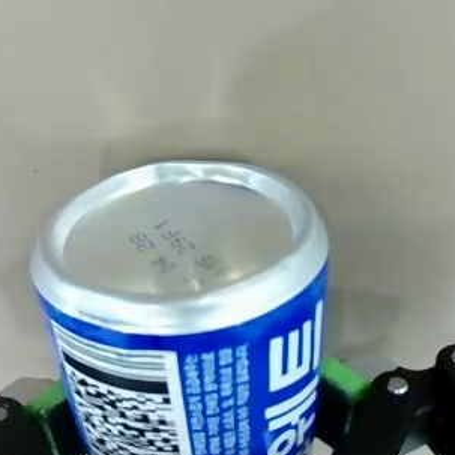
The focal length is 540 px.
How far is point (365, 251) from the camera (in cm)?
13.7
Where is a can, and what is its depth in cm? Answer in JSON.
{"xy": [179, 274], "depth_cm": 8.6}
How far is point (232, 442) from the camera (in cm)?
9.1
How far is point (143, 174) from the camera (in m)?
0.12
